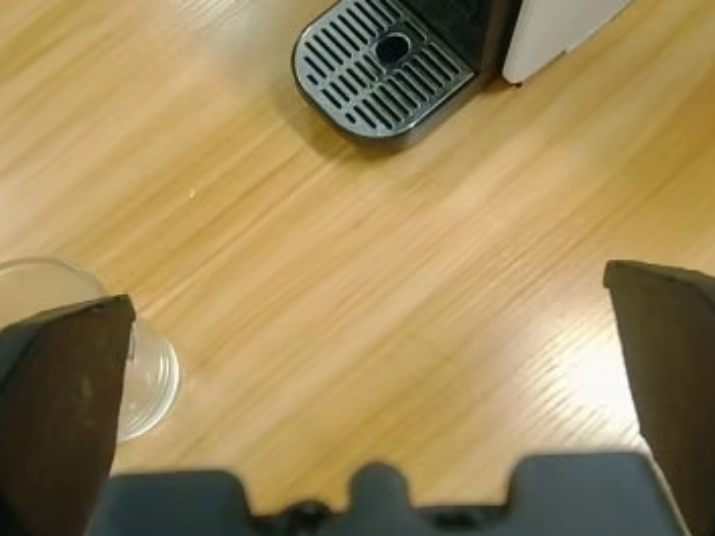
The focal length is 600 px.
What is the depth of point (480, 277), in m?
0.324
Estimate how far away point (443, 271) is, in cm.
32.4
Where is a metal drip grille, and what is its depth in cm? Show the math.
Position in the image: (376, 70)
Edge pixels: (322, 17), (424, 119)
Apparent span = √((424 - 322)² + (119 - 17)²) = 144 px
Actual span ≈ 8.1 cm
Distance from the camera = focal length × actual span / apparent span = 600 × 8.1 / 144 = 33.8 cm
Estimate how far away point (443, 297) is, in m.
0.321
